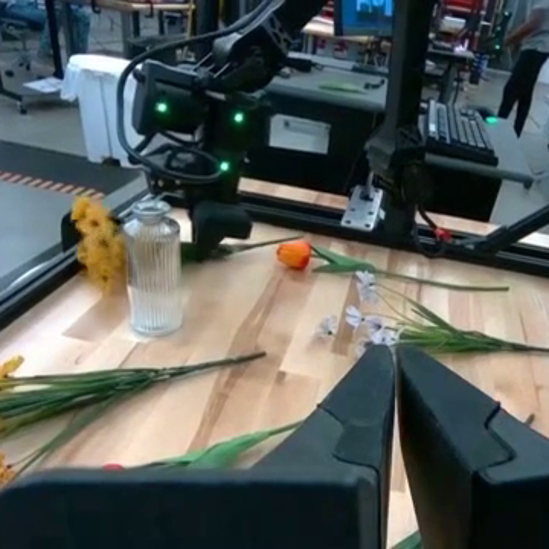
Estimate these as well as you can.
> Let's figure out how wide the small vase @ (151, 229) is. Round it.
The span of the small vase @ (151, 229) from edge to edge is 5 centimeters.
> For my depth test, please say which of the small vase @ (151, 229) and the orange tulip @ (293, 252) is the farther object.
Of the small vase @ (151, 229) and the orange tulip @ (293, 252), the one farther from the camera is the orange tulip.
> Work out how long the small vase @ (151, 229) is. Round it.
End to end, the small vase @ (151, 229) spans about 14 centimeters.
